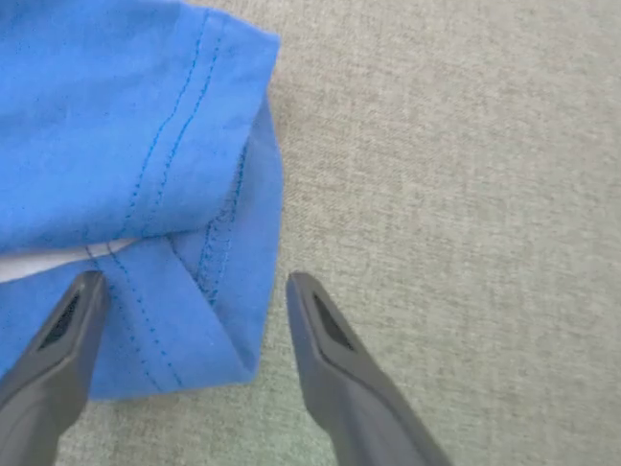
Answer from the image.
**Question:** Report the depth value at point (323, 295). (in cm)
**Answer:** 10.0 centimeters

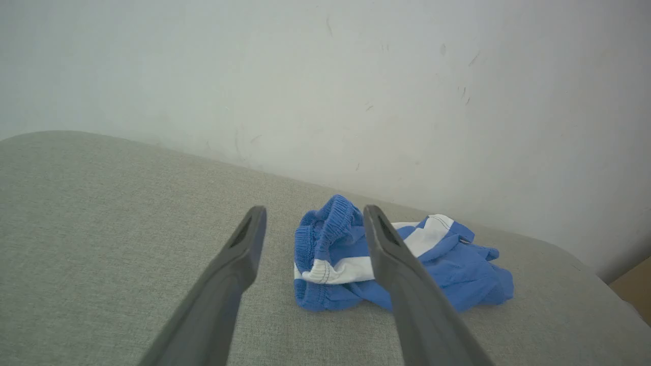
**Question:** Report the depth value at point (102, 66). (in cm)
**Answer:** 43.1 centimeters

